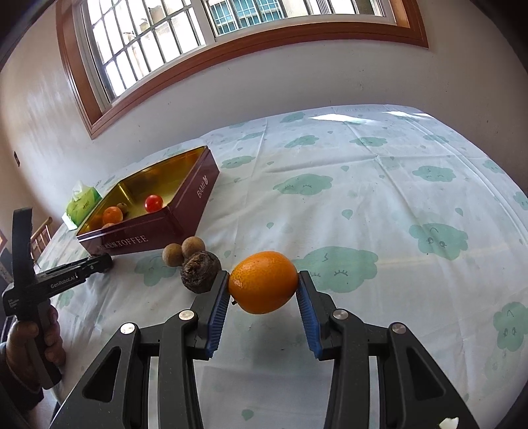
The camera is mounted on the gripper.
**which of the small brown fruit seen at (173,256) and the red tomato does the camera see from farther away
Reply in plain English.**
I'd go with the red tomato.

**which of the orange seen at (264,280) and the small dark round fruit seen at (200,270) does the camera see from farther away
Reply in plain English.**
I'd go with the small dark round fruit.

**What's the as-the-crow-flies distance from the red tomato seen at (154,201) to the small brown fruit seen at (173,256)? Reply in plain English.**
I get 13.8 cm.

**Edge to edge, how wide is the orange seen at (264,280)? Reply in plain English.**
It measures about 3.7 cm.

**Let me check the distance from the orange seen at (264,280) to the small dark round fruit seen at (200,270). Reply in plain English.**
I get 7.4 cm.

